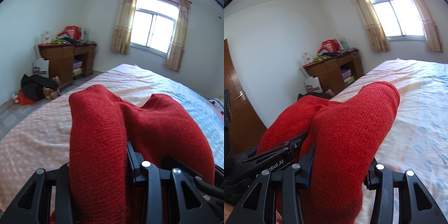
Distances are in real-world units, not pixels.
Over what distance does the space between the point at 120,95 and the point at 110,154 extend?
41.5cm

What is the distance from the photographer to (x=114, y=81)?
62.6 centimetres

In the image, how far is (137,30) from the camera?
1729mm

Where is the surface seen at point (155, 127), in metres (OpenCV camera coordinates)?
(0.056, 0.019, 0.125)

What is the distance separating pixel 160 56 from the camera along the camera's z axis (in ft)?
6.030

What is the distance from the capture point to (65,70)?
4.853ft

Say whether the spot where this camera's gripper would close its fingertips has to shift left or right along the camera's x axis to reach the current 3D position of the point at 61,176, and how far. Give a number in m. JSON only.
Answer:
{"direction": "left", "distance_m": 0.032}

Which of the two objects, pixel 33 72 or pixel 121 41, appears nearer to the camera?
pixel 33 72

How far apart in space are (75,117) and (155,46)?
2.422 m

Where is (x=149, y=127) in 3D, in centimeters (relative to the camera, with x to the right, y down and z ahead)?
(4.8, 1.9, 12.8)

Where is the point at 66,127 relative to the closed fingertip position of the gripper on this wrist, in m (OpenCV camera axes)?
(-0.119, -0.002, 0.137)

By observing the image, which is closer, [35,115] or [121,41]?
[35,115]

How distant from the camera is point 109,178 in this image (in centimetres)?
5.9

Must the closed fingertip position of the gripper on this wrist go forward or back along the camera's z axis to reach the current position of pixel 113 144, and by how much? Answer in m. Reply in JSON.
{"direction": "back", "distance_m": 0.050}

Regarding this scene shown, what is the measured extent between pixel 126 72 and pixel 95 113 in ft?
3.010

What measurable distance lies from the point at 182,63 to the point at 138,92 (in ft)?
6.473

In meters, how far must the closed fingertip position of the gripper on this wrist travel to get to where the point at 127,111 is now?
0.052

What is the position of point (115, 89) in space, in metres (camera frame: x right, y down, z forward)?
(0.018, -0.110, 0.512)

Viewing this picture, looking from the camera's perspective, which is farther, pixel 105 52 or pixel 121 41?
pixel 105 52

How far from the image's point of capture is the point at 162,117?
0.136 m

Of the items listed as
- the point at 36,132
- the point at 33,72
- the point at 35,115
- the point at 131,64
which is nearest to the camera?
the point at 36,132

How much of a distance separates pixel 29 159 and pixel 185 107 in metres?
0.831

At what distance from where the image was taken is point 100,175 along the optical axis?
2.32 inches

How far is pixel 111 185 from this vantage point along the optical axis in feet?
0.184

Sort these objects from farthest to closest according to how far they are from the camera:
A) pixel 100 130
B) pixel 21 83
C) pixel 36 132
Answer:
pixel 21 83
pixel 36 132
pixel 100 130

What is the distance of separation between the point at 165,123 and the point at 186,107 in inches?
26.23

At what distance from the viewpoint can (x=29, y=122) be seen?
243 millimetres
